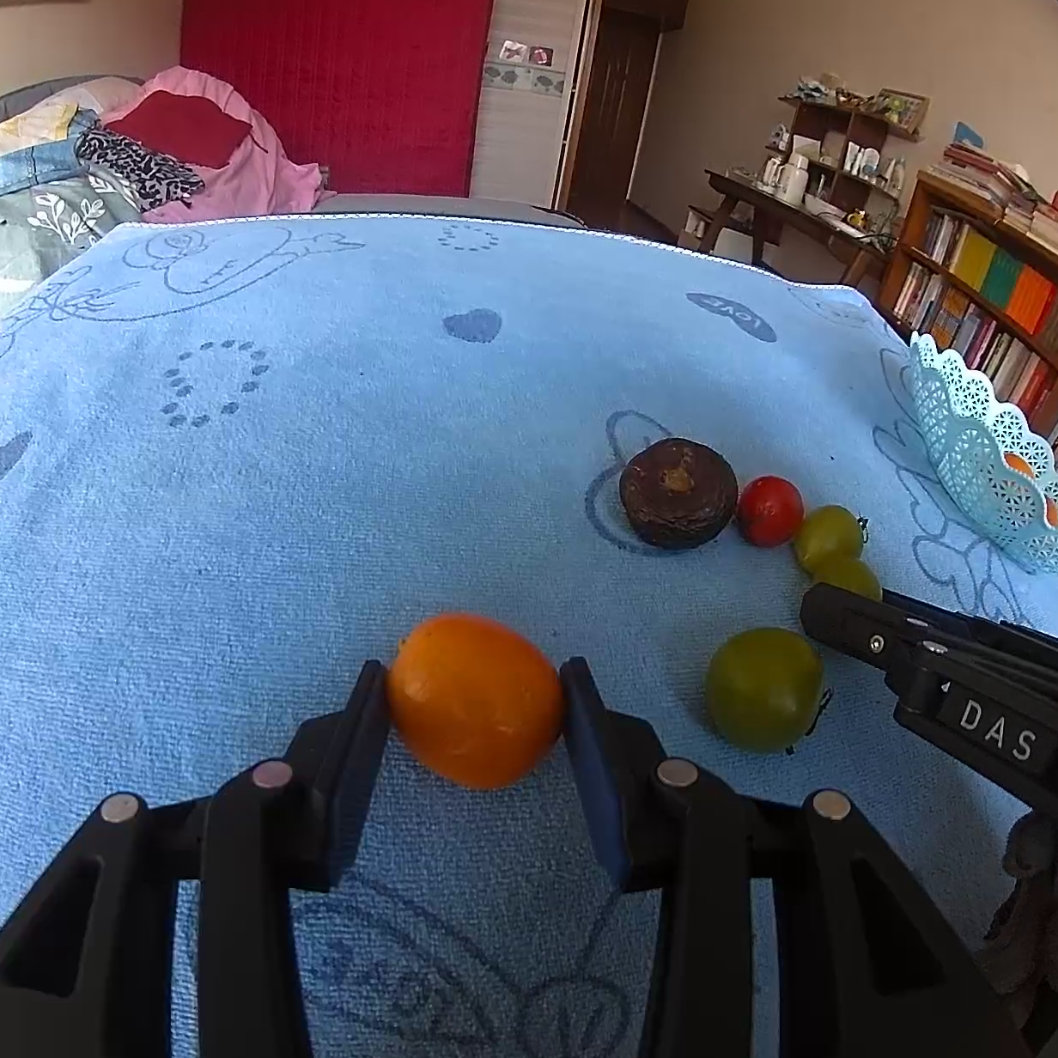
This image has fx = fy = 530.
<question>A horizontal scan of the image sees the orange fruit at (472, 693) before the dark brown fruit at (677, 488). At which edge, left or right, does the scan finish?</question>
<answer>right</answer>
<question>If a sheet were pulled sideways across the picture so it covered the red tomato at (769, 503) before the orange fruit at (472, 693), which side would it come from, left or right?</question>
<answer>right</answer>
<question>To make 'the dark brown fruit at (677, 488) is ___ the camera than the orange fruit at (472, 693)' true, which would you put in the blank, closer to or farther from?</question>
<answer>farther from</answer>
